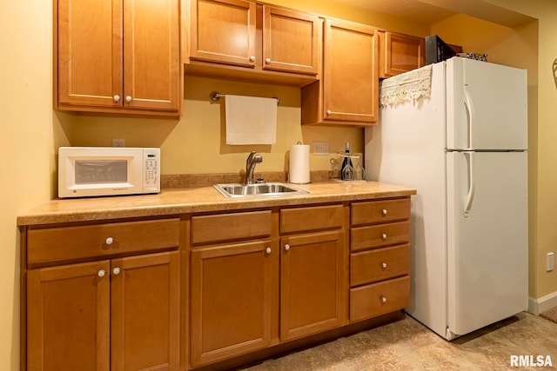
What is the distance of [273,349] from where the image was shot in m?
1.73

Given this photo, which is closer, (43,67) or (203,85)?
(43,67)

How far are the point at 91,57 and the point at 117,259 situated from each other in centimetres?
103

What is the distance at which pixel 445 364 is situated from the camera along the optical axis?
1636mm

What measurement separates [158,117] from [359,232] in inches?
57.7

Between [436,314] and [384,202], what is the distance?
32.5 inches

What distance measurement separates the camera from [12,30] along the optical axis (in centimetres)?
108

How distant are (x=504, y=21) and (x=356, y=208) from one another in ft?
6.11

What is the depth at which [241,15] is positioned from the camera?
1791mm

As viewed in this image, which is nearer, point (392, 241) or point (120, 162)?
point (120, 162)

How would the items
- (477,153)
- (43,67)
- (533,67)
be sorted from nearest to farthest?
(43,67), (477,153), (533,67)

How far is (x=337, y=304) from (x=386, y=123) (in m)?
1.40

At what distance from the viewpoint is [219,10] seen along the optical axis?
174cm

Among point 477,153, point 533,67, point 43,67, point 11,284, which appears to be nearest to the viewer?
point 11,284

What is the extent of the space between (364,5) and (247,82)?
122cm

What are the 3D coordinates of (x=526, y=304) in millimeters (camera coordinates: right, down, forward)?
(1759, 844, 2061)

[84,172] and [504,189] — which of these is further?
[504,189]

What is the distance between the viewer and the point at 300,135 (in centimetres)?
237

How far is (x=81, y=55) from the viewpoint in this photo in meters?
1.46

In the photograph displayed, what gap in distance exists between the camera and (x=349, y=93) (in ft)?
7.06

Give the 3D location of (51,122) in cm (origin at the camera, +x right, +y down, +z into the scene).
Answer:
(-112, -31, 144)

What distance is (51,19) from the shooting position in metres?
1.40

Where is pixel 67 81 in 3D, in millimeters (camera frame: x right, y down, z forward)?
(-1047, -518, 1443)
